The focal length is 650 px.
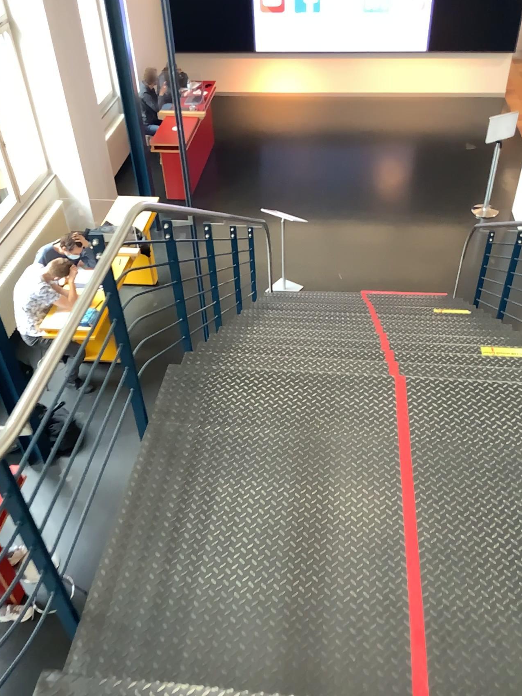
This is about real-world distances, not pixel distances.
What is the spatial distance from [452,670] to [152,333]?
1.88m

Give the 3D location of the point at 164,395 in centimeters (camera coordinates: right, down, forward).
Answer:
(-46, 22, 313)

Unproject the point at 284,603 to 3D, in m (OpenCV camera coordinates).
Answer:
(0.08, 0.88, 2.27)

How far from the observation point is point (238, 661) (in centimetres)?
209

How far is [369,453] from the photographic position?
274 centimetres

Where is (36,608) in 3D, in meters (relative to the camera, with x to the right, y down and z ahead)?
(-0.70, 0.81, 2.05)

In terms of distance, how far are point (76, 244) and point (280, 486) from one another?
1235mm

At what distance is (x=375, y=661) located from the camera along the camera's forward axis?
2.10 metres

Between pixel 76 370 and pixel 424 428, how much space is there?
59.2 inches

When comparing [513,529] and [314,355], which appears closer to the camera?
[513,529]

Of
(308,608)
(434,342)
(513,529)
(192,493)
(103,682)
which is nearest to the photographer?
(103,682)

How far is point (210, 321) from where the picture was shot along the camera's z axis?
14.4 feet

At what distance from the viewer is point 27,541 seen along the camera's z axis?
1.99m

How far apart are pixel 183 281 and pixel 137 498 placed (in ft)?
4.75

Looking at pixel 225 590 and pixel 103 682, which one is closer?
pixel 103 682

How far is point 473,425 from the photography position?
284cm

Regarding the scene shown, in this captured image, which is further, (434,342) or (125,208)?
(434,342)

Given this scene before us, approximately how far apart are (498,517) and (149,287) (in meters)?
1.76

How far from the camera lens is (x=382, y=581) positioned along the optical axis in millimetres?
2311

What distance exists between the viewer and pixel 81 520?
244 centimetres

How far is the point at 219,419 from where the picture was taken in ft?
9.62

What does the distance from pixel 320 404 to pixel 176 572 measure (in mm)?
1000

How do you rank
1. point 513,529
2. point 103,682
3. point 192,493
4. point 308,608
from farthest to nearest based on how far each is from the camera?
point 192,493, point 513,529, point 308,608, point 103,682
